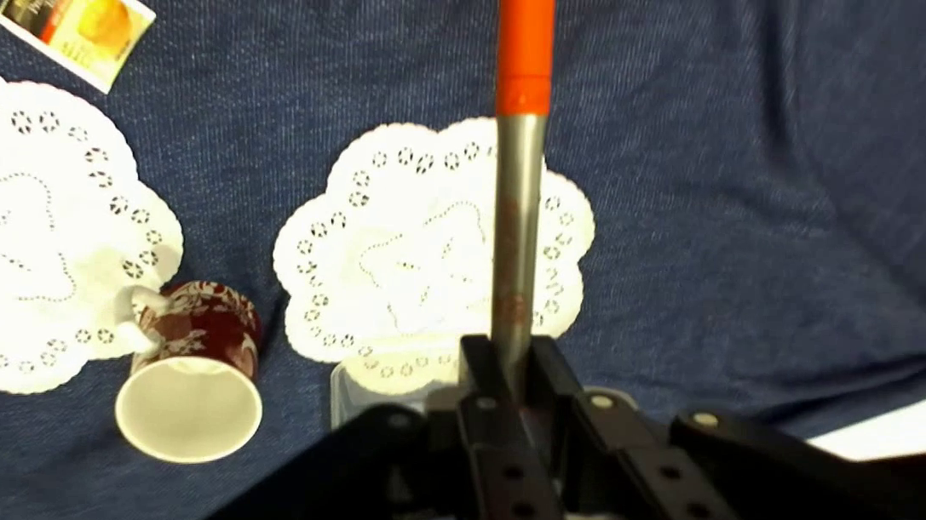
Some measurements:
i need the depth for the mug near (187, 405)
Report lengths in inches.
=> 16.8
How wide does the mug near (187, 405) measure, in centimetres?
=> 7.8
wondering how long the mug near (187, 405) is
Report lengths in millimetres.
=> 126
